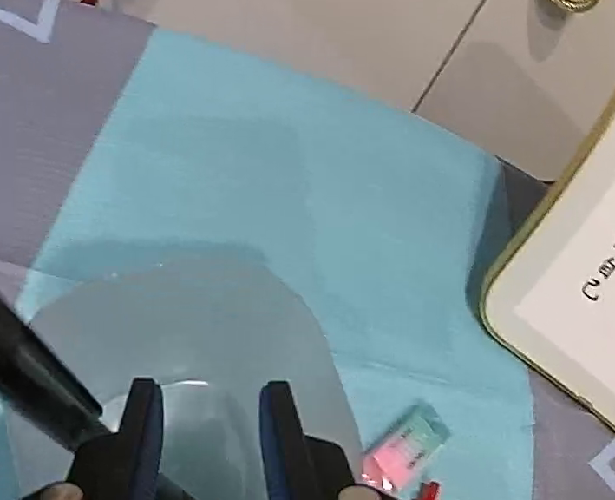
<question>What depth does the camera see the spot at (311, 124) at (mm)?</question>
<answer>around 308 mm</answer>
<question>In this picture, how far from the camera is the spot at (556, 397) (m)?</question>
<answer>around 0.266 m</answer>
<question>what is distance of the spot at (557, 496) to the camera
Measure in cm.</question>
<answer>around 23.3 cm</answer>
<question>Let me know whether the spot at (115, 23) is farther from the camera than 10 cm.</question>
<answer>yep</answer>
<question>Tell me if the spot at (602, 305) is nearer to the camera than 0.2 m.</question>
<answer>nope</answer>
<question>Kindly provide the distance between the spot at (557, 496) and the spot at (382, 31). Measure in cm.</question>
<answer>around 44.4 cm</answer>
